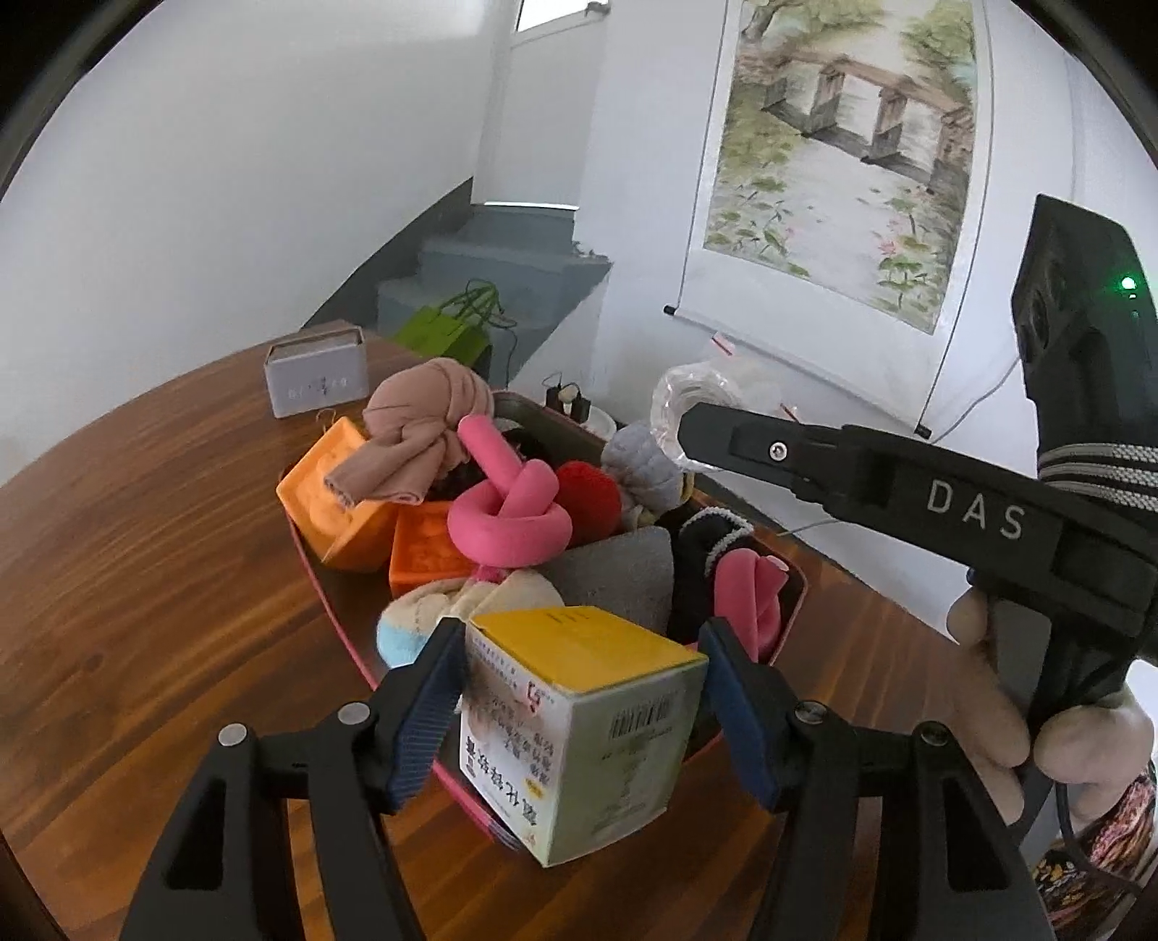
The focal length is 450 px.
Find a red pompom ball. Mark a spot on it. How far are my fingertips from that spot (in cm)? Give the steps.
Where the fingertips would meet: at (585, 625), depth ≈ 13.1 cm
Red pompom ball: at (588, 494), depth ≈ 19.2 cm
Forward = object depth - fingertip depth = 19.2 - 13.1 = 6.1 cm
Right of the fingertips ≈ 0.1 cm
Down from the fingertips ≈ -4.1 cm
Straight-line distance = sqrt(forward^2 + right^2 + down^2) = sqrt(6.1^2 + 0.1^2 + (-4.1)^2) = 7.4 cm
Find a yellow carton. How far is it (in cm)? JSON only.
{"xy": [580, 703], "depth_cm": 7.7}
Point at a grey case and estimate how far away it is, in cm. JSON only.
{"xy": [315, 370], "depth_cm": 36.3}
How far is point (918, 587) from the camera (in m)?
0.941
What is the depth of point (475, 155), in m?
1.515
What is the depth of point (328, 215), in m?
1.259
